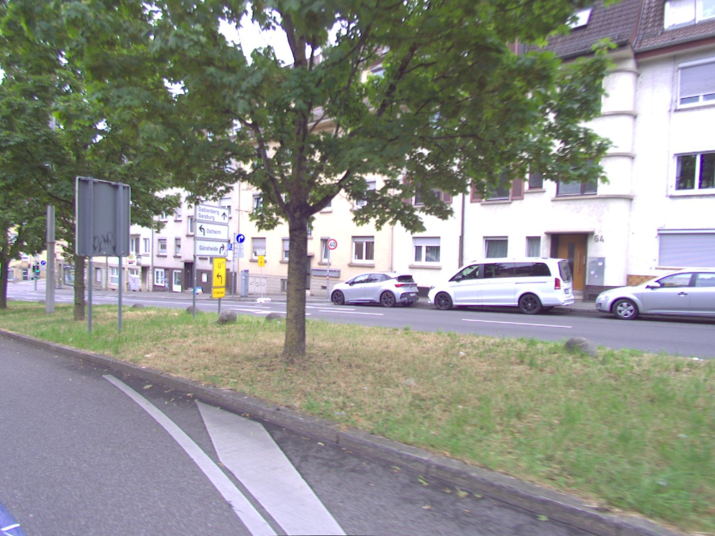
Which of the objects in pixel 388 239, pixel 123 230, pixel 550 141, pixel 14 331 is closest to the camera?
pixel 550 141

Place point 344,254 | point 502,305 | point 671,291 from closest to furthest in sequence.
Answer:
1. point 671,291
2. point 502,305
3. point 344,254

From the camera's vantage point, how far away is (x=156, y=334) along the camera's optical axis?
9775 mm

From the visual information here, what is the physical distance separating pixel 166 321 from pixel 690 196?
58.6 feet

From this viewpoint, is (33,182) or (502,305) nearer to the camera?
(33,182)

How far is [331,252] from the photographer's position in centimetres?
2571

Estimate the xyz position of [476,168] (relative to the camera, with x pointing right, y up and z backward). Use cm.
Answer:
(185, 152, -714)

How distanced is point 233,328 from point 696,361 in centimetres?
874

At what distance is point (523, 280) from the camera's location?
51.5 ft

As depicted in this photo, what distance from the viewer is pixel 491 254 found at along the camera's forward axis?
20258mm

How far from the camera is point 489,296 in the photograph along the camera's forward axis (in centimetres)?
1640

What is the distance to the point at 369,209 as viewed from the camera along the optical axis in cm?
814

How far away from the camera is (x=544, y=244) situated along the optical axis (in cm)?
1858

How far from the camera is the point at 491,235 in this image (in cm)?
1995

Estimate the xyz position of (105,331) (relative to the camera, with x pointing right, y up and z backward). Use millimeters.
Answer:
(-5615, -1385, -9587)

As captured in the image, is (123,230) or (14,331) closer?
(123,230)

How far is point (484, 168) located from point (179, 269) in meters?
33.9

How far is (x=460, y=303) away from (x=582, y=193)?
20.8ft

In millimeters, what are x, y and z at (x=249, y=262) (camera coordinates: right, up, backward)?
(-7466, 352, -30385)

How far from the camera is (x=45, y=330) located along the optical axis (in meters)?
9.81

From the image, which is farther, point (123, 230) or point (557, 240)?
point (557, 240)

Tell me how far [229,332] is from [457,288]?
9.79m

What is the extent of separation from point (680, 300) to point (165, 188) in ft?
49.5
